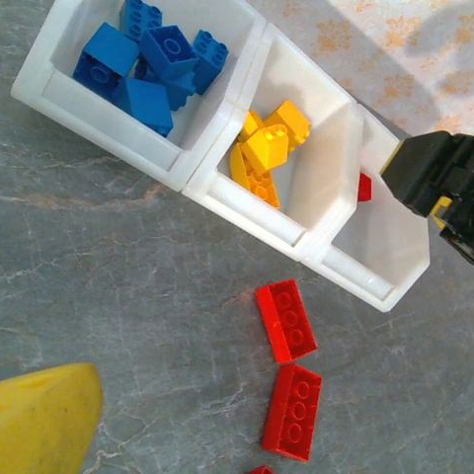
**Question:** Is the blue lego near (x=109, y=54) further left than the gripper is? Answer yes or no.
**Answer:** Yes

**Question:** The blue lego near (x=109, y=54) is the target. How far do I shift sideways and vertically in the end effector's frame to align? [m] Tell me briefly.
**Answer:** Shift 0.134 meters left and 0.070 meters up.

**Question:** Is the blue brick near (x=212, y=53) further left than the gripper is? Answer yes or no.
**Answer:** Yes

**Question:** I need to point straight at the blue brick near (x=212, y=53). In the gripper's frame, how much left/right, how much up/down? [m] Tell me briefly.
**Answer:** It's 0.070 meters left and 0.070 meters up.

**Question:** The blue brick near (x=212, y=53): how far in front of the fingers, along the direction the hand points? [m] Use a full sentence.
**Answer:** The fingertips would draw level with the blue brick near (x=212, y=53) after a forward move of 0.314 meters.

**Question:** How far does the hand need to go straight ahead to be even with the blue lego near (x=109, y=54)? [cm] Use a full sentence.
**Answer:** Counting only the direction the gripper points, the blue lego near (x=109, y=54) is ahead of the jaw tips by 24.3 centimeters.

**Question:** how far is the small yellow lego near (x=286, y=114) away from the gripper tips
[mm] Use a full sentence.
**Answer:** Distance from the claw tips to the small yellow lego near (x=286, y=114) is estimated at 343 millimeters.

